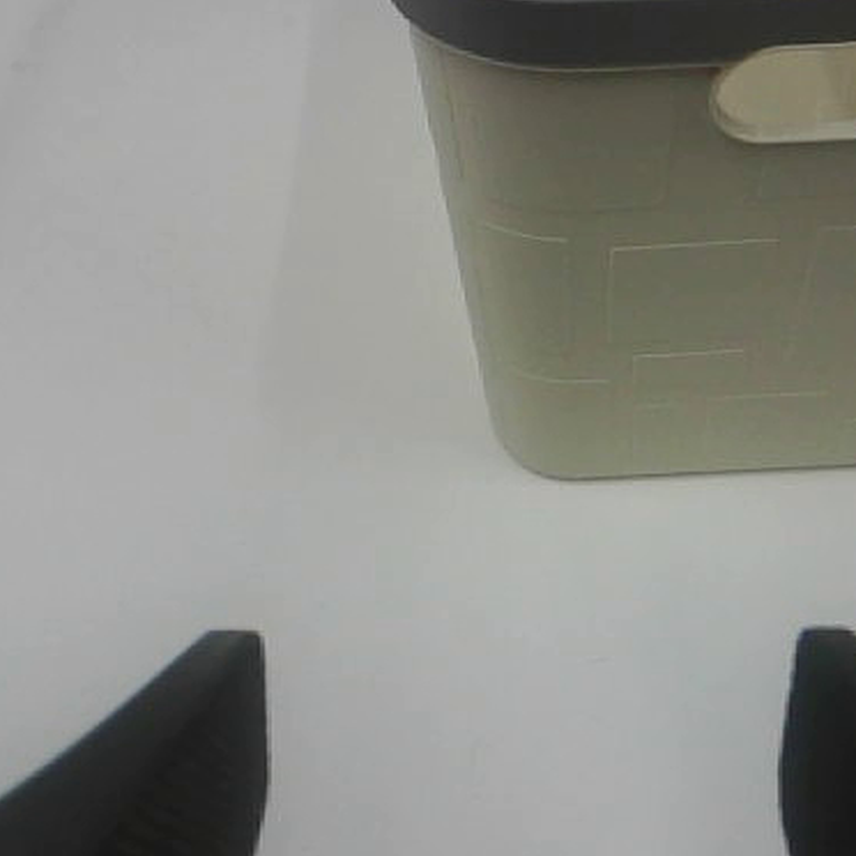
For the fingers to point straight at the beige basket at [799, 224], how much horizontal and vertical travel is needed (inches)? Number only. Count right and up as positive.
Answer: [3.1, 0.4]
how far forward must the claw go to be level with the beige basket
Give it in inches. Number only.
Answer: 8.0
